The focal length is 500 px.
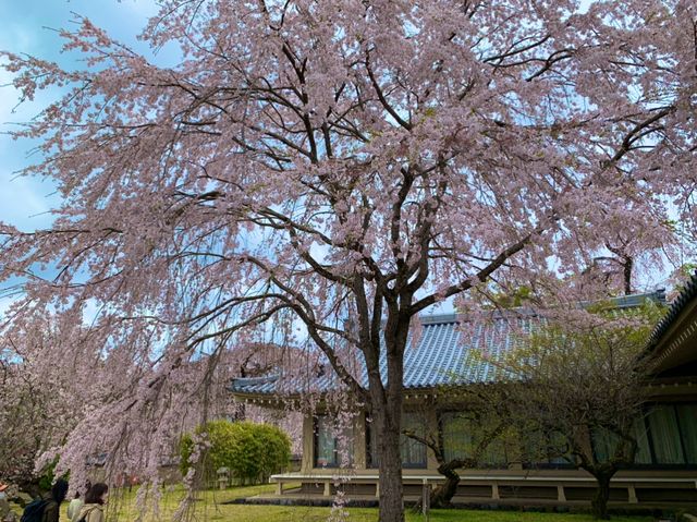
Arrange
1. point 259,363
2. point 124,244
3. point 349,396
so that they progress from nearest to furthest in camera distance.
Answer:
point 124,244 → point 259,363 → point 349,396

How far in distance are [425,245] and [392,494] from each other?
264 cm

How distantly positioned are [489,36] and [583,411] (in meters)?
6.44

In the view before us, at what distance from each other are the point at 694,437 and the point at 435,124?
33.5 feet

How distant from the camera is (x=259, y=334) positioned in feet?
21.5

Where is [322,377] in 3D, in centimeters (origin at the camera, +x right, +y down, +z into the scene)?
(-43, 198, 843)

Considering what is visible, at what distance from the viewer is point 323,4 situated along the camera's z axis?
4762 millimetres

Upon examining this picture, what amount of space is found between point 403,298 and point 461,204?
1425mm

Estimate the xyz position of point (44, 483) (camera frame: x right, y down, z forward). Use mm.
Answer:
(-10056, 7340, 16391)

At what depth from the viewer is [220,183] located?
564cm

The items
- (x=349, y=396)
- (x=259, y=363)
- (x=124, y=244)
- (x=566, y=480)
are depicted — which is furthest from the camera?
(x=566, y=480)

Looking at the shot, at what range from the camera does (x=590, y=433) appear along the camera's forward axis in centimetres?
1041

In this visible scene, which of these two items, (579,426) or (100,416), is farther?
(579,426)

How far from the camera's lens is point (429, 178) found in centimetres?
512

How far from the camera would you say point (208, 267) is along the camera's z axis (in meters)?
5.87

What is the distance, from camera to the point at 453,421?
11555mm

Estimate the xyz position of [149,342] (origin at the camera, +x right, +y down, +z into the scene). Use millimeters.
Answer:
(-2011, 826, 5020)

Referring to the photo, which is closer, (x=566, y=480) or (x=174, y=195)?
(x=174, y=195)

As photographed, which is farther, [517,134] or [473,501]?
[473,501]

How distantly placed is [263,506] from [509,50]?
38.7 ft

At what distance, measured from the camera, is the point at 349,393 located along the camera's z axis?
8.20 metres

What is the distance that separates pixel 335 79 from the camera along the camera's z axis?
4.88 meters

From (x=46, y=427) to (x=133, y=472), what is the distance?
10.1 metres
